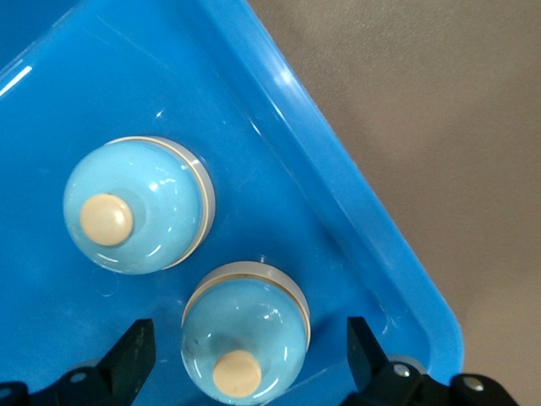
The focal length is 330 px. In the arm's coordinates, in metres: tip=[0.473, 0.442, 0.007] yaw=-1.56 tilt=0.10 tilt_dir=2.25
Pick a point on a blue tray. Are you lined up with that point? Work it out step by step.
Blue tray: at (192, 74)
Where the gripper would land: (250, 323)
Error right in the picture ≈ -0.026 m
Error up in the picture ≈ 0.121 m
Picture right, in the arm's axes = (cos(yaw), sin(yaw)) = (cos(-1.56), sin(-1.56)) = (0.011, -1.000)
Picture up, in the arm's axes = (-sin(yaw), cos(yaw)) = (1.000, 0.011)
Move = error right × picture right + error up × picture up = -0.026 × (0.011, -1.000) + 0.121 × (1.000, 0.011) = (0.121, 0.027) m
New position = tip + move = (0.473, 0.442) + (0.121, 0.027) = (0.594, 0.469) m
Length of the move = √(0.121² + 0.027²) = 0.124 m
Lined up (within 0.02 m)? 0.124 ≥ 0.02, so no
